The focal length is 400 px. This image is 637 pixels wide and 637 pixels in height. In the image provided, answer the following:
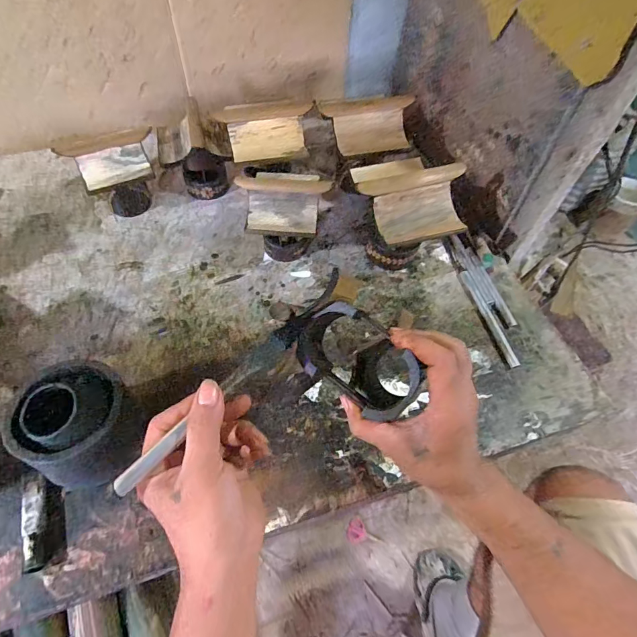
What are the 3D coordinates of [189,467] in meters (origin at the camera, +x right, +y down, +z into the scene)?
(-0.088, 0.101, 0.272)

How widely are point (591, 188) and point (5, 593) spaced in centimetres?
116.8

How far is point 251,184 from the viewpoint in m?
0.541

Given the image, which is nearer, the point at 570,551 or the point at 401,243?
the point at 570,551

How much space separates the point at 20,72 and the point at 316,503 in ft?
2.533

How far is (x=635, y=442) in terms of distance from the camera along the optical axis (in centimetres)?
84.6

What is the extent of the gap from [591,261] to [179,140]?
2.897 ft

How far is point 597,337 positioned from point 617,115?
48.1cm

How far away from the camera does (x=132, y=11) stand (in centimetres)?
62.0

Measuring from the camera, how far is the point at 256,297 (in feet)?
1.906

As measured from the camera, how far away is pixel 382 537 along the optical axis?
891 millimetres

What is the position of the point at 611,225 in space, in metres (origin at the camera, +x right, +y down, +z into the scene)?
(0.668, -0.212, 0.922)

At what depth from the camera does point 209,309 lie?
0.565m

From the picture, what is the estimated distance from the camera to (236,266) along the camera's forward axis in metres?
0.608

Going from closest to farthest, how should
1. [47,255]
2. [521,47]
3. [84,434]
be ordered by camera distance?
[84,434]
[521,47]
[47,255]

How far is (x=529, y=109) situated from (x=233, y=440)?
1.742 feet

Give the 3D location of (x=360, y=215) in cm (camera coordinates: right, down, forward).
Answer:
(6.9, -17.0, 66.0)

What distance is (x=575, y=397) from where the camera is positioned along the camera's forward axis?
0.507m

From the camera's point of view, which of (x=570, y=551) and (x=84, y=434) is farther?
(x=84, y=434)

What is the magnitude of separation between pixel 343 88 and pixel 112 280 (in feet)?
1.879

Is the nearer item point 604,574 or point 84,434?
point 604,574

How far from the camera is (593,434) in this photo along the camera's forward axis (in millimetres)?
842

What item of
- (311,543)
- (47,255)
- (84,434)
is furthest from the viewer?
(311,543)
